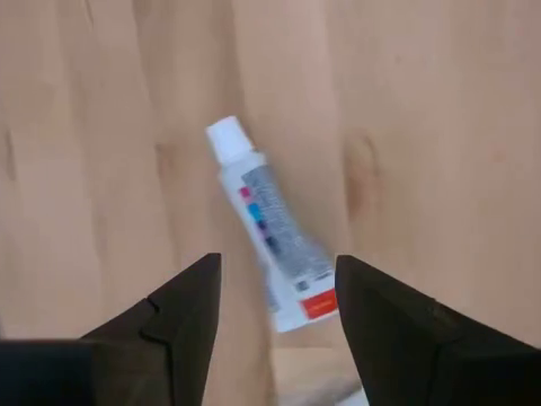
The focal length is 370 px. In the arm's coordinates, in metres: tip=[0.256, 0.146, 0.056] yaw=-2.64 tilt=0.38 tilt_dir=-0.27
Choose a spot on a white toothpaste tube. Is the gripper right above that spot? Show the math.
White toothpaste tube: pixel (271, 239)
Going straight down, the gripper lands at: (313, 229)
Gap right in the picture ~ -0.017 m
Gap up in the picture ~ -0.002 m
Picture right, in the arm's axes = (cos(yaw), sin(yaw)) = (cos(-2.64), sin(-2.64)) = (-0.877, -0.481)
Picture up, in the arm's axes = (-sin(yaw), cos(yaw)) = (0.481, -0.877)
Move = gap right * picture right + gap up * picture up = -0.017 * (-0.877, -0.481) + (-0.002) * (0.481, -0.877) = (0.014, 0.010) m
Target = tip + move = (0.256, 0.146) + (0.014, 0.010) = (0.270, 0.156) m
Distance to move = sqrt(0.014**2 + 0.010**2) = 0.017 m
Lined up (within 0.02 m)? 0.017 < 0.02, so yes
